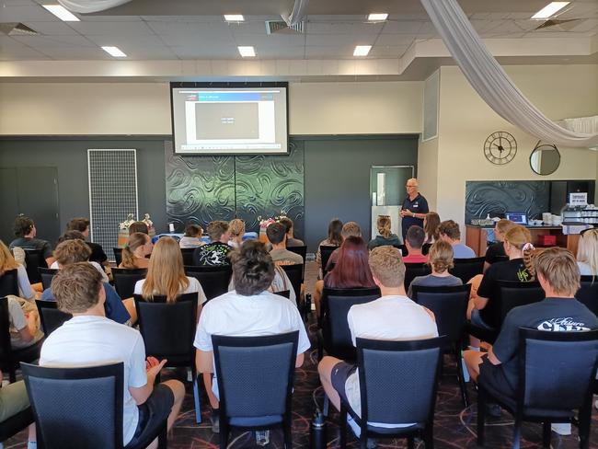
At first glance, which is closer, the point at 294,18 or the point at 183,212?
the point at 294,18

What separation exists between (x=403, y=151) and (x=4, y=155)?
8591mm

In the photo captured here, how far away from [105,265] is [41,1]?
11.2 ft

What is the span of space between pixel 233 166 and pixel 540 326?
24.5 feet

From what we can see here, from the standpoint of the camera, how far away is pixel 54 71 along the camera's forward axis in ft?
25.7

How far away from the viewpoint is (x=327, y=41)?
6781 mm

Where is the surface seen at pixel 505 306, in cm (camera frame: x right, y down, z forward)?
(144, 58, 295)

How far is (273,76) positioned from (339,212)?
3.13 m

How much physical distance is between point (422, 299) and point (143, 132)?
24.2 feet

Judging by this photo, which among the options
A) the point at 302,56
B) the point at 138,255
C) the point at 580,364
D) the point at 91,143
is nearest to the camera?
the point at 580,364

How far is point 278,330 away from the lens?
208 centimetres

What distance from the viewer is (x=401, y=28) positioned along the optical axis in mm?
6234

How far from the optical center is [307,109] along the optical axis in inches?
337

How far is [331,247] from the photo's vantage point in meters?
4.55

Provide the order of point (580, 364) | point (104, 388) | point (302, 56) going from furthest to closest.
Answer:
point (302, 56) → point (580, 364) → point (104, 388)

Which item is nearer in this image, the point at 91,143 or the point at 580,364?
the point at 580,364

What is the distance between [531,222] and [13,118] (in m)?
10.2

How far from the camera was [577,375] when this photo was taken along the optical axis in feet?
6.60

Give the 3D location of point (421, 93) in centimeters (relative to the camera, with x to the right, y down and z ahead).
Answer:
(249, -265, 853)

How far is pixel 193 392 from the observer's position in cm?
296

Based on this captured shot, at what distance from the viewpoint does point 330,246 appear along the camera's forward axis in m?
4.61

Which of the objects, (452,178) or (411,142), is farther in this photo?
(411,142)

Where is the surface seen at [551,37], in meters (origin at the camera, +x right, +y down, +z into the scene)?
(4.06, -3.01, 6.78)
